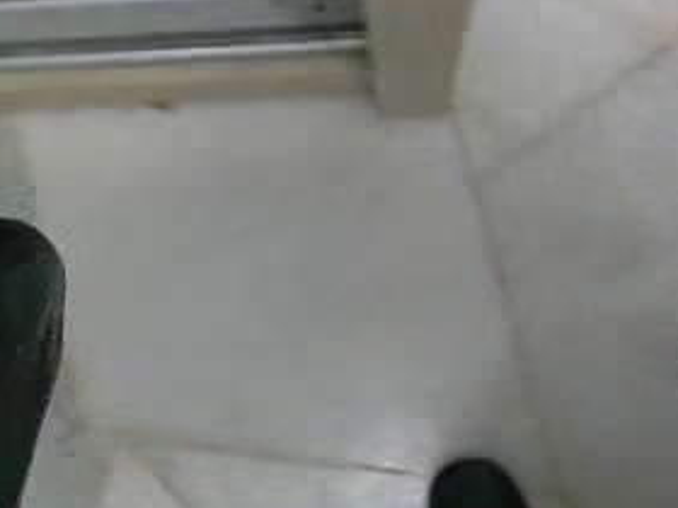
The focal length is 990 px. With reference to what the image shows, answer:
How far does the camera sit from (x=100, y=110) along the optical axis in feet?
2.234

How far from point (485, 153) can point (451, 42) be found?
0.206m

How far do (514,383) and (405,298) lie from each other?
0.092m

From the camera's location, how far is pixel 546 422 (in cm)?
66.1

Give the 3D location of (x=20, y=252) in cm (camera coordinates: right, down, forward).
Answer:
(-3.0, 0.0, 9.0)

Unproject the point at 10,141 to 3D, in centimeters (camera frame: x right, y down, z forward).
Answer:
(-23.3, -7.9, 68.4)

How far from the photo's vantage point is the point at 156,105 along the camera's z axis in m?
0.677

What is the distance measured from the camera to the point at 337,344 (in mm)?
667

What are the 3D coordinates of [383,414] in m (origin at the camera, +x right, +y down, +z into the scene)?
(0.029, 0.108, 0.665)

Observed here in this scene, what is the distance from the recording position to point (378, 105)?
0.635m

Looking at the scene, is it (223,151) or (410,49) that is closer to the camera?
(410,49)

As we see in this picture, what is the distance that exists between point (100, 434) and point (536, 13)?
1.365 ft

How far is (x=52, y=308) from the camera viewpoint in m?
0.099

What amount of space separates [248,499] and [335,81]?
11.29 inches

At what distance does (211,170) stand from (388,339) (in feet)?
0.551

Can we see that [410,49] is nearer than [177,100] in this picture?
Yes

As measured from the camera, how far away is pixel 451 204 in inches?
26.31

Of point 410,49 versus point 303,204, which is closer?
point 410,49

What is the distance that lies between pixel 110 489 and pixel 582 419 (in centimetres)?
32.3

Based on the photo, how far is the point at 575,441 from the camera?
66.0 centimetres

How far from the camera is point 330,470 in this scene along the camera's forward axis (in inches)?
26.19
